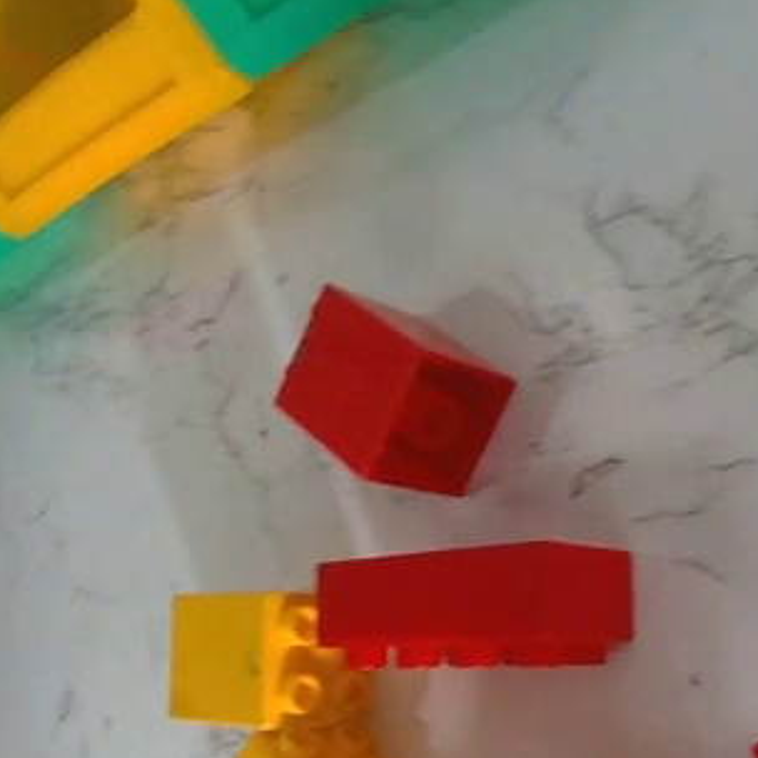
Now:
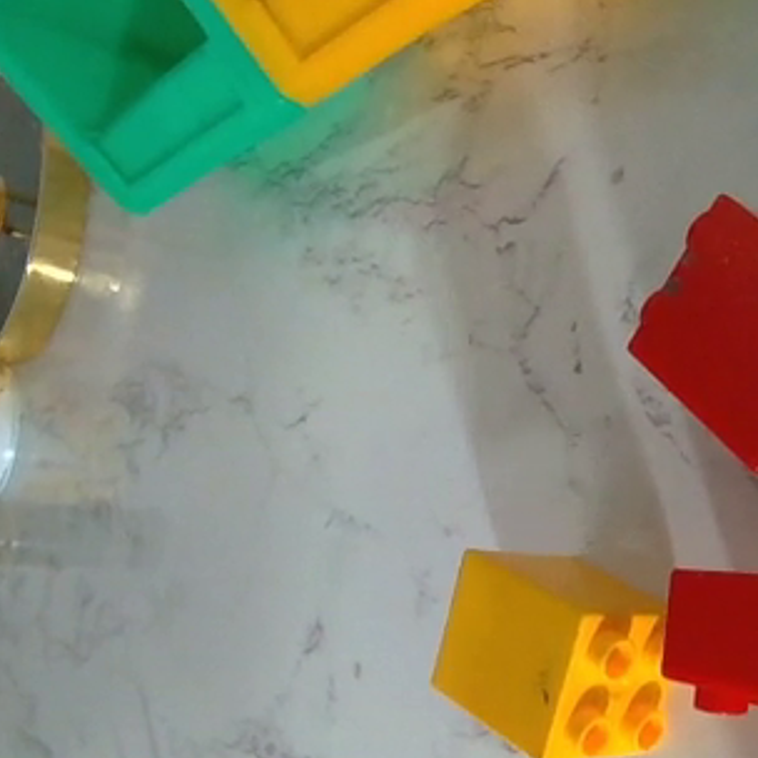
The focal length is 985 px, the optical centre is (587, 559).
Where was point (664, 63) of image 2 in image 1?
[307, 192]
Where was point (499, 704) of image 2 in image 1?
[205, 701]
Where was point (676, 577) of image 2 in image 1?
[321, 568]
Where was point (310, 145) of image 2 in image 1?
[34, 273]
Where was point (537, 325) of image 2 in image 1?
[231, 403]
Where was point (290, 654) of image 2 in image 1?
[45, 725]
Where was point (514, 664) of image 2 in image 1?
[213, 666]
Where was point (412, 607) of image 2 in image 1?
[149, 657]
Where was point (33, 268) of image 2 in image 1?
out of view
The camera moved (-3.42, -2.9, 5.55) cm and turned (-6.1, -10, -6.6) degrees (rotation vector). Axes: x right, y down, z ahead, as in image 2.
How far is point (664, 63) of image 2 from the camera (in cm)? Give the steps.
In image 1: (307, 192)
Lens distortion: small
Without the rotation = (307, 192) rotated by (6.1, 10, 6.6) degrees = (527, 60)
Parallax in x = 527 − 664 = -137 px
Pixels from centre = 527 − 587 = -60 px
Depth = (focal length × move right − pixels from centre × move ahead) ÷ parallax = (985 × (-3.42) − (-60) × 5.55) ÷ (-137) = (-3368.7 − (-333)) ÷ (-137) = -3035.7 ÷ (-137) = 22.2 cm
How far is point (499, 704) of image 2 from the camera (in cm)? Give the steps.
In image 1: (205, 701)
Lens distortion: small
Without the rotation = (205, 701) rotated by (6.1, 10, 6.6) degrees = (387, 558)
Parallax in y = 558 − 704 = -146 px
Pixels from centre = 558 − 559 = -1 px
Depth = (focal length × move down − pixels from centre × move ahead) ÷ parallax = (985 × (-2.9) − (-1) × 5.55) ÷ (-146) = (-2856.5 − (-5.55)) ÷ (-146) = -2850.95 ÷ (-146) = 19.5 cm
